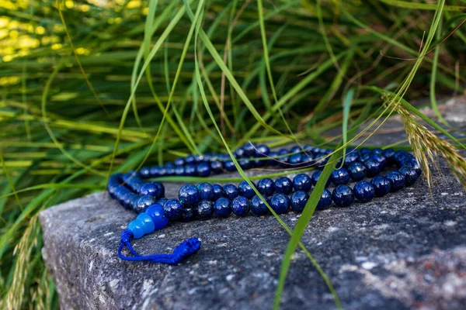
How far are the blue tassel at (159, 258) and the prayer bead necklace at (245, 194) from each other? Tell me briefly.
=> About 7.5 centimeters, straight-line.
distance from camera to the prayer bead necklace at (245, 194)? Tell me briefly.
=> The depth is 33.2 centimeters.
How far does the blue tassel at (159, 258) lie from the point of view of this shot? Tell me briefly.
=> I'd estimate 27.1 centimeters.
